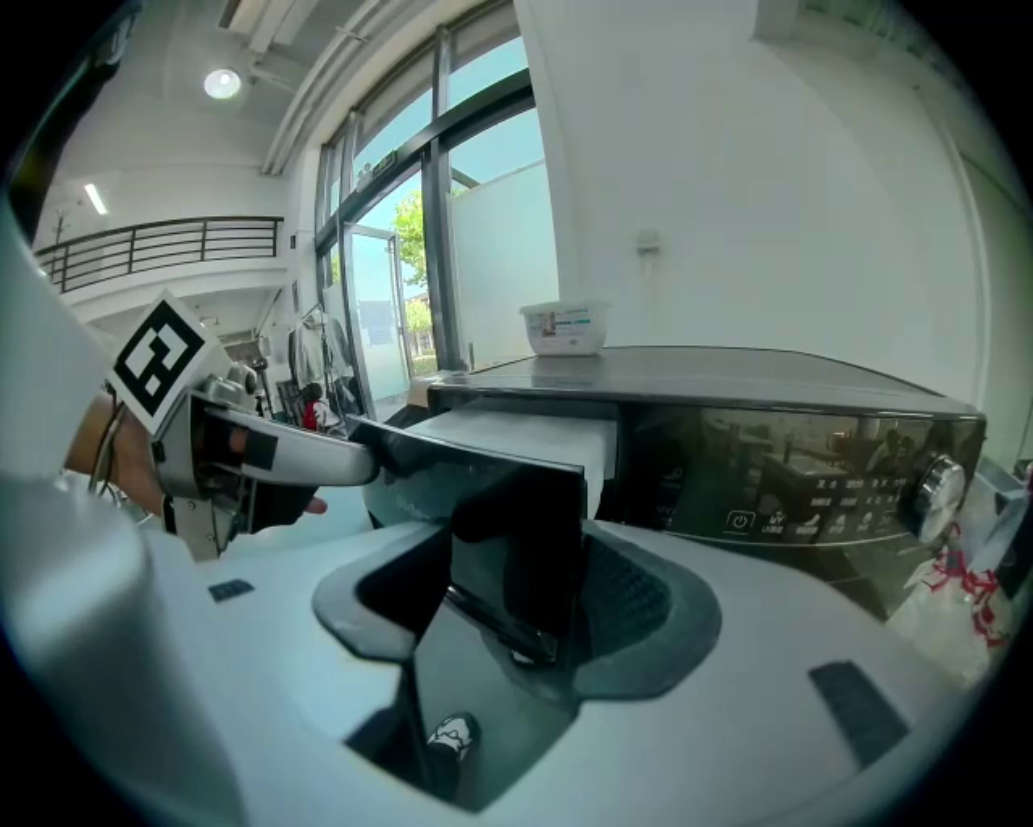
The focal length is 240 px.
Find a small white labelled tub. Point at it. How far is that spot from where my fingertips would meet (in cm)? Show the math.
Where the fingertips would meet: pixel (499, 517), depth ~ 10.7 cm
Small white labelled tub: pixel (560, 328), depth ~ 40.5 cm
Forward = object depth - fingertip depth = 40.5 - 10.7 = 29.8 cm
Right of the fingertips ~ 8.7 cm
Down from the fingertips ~ -18.2 cm
Total distance = sqrt(forward**2 + right**2 + down**2) = sqrt(29.8**2 + 8.7**2 + (-18.2)**2) = 36.0 cm
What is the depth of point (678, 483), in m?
0.13
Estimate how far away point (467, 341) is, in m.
1.67
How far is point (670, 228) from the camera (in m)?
0.68
